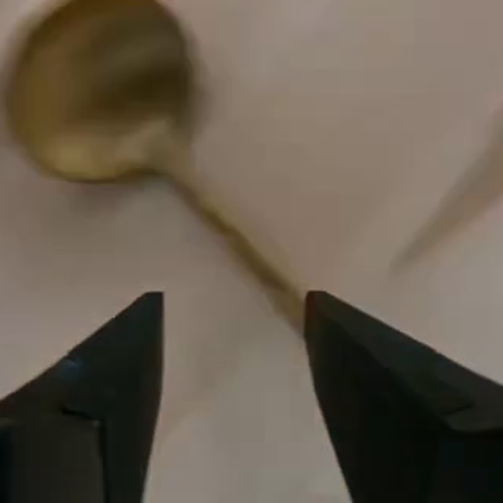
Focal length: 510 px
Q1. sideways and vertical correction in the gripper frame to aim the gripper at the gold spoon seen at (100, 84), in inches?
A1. left: 1.1 and up: 1.9

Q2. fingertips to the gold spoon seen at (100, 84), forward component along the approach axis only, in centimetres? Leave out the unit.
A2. 1.0

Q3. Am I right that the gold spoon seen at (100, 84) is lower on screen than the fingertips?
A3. no

